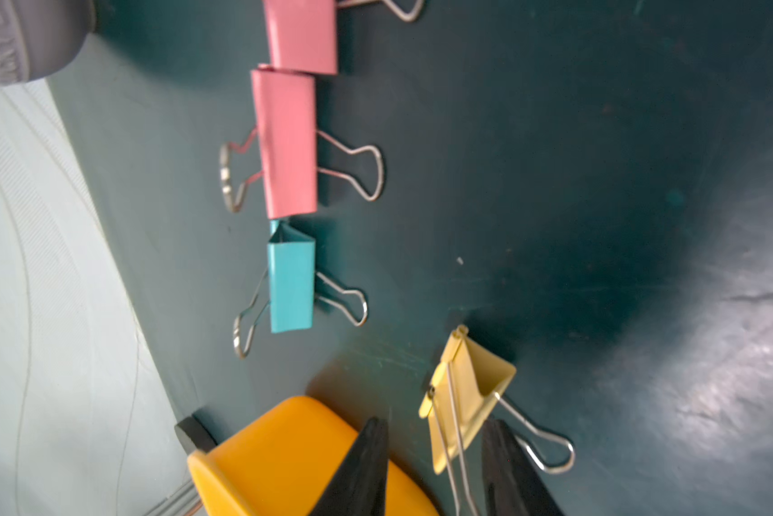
In the wrist camera image, does the yellow clip at x=483, y=373 need to be moved right or left to be at the pink clip at x=300, y=21?
a. left b. right
a
Say whether the pink clip at x=300, y=21 appears up or down from the yellow clip at x=483, y=373 in the image.
a. down b. up
b
